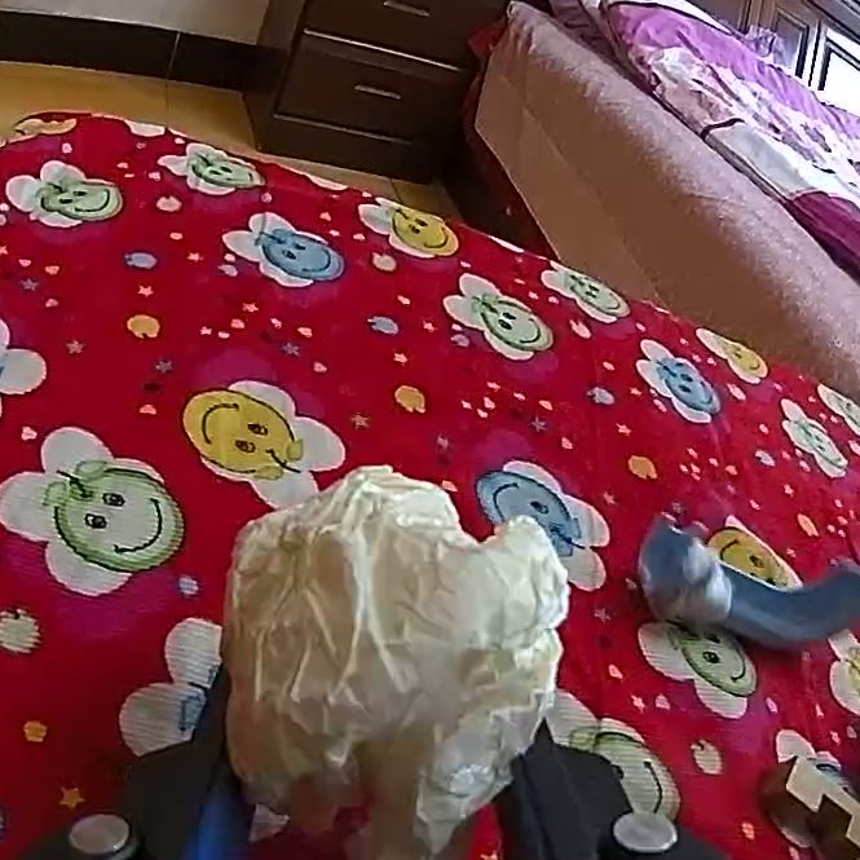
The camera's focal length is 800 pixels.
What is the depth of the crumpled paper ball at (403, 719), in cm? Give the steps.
Physical span ≈ 3.6 cm
Opposite edges: (222, 654), (514, 759)
Span in pixels = √((514 − 222)² + (759 − 654)²) = 310 px
Distance from the camera = focal length × physical span ÷ span in pixels = 800 × 3.6 ÷ 310 = 9.3 cm
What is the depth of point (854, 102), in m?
2.026
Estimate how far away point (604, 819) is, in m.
0.080
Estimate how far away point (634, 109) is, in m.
1.159
